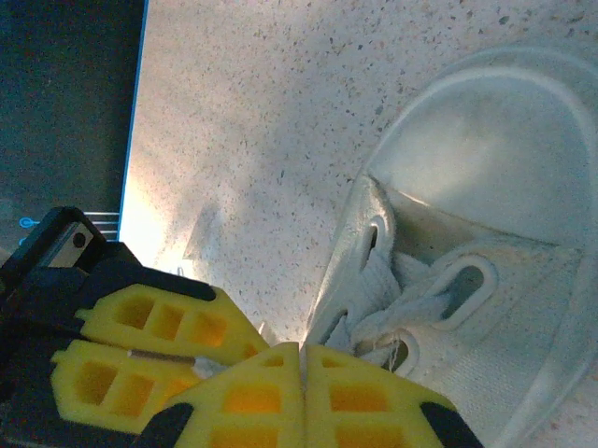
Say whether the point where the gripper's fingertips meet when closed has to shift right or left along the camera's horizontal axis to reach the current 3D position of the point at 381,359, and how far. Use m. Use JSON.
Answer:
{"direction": "right", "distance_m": 0.023}

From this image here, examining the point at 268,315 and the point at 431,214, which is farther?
the point at 268,315

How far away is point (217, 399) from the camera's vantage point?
2.55 inches

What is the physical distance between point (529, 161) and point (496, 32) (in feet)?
0.272

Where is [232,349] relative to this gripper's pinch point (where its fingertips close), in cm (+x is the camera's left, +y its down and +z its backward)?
(2.2, 0.1, -1.5)

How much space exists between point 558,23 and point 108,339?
177 mm

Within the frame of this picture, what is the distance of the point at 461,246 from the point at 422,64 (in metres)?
0.105

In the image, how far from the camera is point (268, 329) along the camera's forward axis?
26.2cm

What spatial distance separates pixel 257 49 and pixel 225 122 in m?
0.068

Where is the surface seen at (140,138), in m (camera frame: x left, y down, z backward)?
(0.228, -0.127, -0.519)

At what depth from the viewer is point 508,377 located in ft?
0.307

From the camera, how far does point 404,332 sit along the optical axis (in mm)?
106

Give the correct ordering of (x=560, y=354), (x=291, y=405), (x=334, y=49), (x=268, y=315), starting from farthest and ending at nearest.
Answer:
(x=268, y=315) > (x=334, y=49) > (x=560, y=354) > (x=291, y=405)

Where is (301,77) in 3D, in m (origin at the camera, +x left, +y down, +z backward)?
(-0.001, -0.096, -0.234)

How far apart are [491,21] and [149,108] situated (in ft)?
1.474

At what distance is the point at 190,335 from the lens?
4.30 inches

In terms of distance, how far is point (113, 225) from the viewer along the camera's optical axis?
26.47 inches

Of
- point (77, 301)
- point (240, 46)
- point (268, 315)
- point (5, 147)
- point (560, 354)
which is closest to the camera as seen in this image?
point (560, 354)

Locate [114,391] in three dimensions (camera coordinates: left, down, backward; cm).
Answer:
(4.9, 4.4, -9.6)

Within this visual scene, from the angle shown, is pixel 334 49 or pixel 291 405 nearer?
pixel 291 405

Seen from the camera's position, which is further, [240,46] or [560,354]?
[240,46]

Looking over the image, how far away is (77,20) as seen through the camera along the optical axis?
0.514m

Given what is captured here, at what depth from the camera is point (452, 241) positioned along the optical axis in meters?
0.102

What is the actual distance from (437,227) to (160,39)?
0.470 meters

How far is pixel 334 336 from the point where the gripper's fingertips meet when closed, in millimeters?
28

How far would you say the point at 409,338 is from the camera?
0.345 feet

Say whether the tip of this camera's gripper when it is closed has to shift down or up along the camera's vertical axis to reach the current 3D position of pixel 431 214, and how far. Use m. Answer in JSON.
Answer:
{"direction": "up", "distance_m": 0.039}
